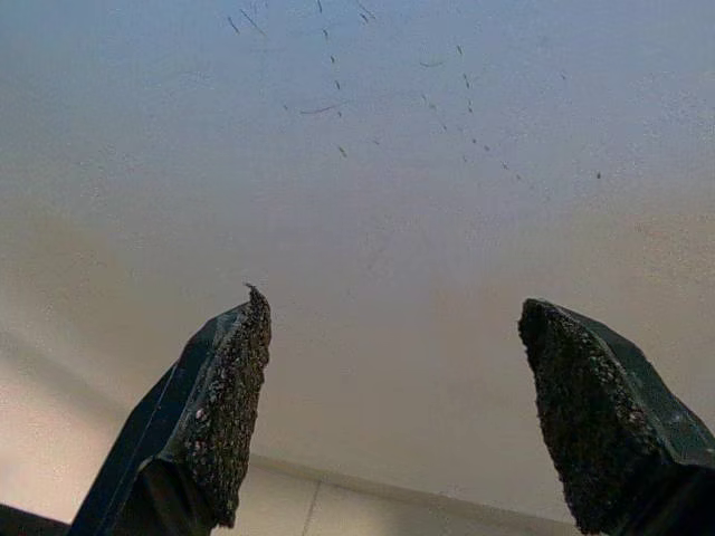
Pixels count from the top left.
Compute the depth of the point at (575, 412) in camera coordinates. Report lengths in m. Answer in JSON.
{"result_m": 0.088}
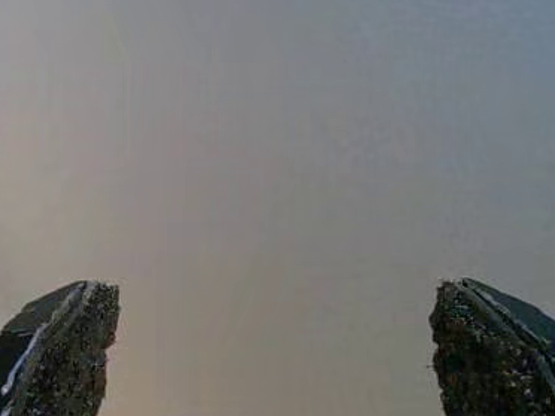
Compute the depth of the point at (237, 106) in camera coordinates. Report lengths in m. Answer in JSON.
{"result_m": 0.318}
